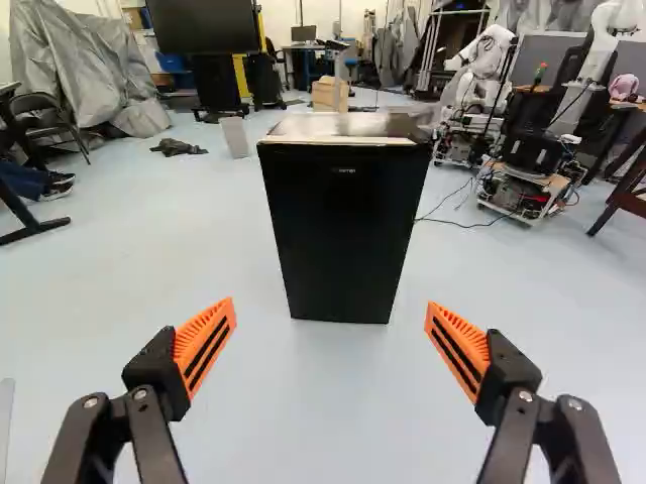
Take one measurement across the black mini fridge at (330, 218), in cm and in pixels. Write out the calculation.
Real size ≈ 44.7 cm
Edge pixels: (272, 218), (414, 218)
Size in the image = 414 − 272 = 142 px
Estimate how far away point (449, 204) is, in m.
1.965
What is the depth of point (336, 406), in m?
0.852
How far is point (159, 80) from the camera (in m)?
5.093
